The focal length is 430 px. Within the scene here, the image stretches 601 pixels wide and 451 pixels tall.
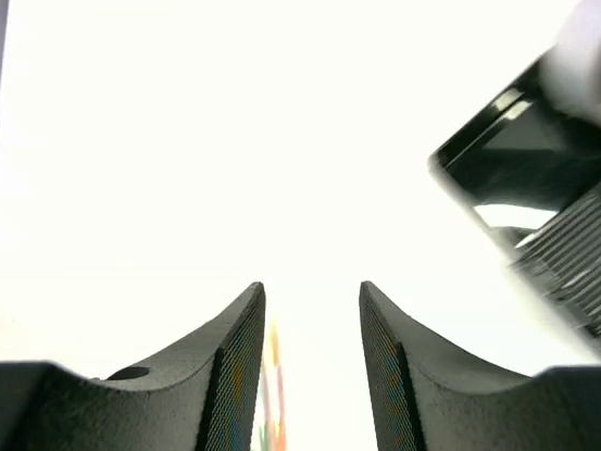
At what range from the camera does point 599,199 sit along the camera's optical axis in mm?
284

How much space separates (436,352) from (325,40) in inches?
14.54

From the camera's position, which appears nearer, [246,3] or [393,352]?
[393,352]

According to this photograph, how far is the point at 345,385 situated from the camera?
0.370 metres

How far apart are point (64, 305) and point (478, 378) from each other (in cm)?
56.0

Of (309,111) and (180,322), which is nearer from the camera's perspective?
(309,111)

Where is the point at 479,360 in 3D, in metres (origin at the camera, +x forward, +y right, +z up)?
(0.081, 0.035, -0.026)

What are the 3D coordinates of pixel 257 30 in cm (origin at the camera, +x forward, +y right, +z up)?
(43.0, -4.3, 19.5)

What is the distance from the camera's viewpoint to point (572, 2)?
31.2 cm

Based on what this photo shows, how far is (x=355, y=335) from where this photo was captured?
36.9 centimetres

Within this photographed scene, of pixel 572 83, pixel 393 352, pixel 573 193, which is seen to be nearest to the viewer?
pixel 393 352

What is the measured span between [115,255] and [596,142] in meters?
0.474

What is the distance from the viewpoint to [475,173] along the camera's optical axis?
0.301m

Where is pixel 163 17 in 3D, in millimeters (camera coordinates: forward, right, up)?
(484, -153, 233)

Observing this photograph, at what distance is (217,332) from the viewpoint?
0.100 metres

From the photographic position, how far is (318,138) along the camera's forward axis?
0.394 meters

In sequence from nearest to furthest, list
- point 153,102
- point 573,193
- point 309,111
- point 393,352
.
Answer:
1. point 393,352
2. point 573,193
3. point 309,111
4. point 153,102

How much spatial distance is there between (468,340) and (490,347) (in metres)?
0.016

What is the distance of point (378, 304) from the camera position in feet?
0.392

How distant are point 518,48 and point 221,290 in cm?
33.8

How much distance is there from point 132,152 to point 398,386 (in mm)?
474

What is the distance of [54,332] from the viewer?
0.529 metres

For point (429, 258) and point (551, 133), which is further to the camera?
point (429, 258)
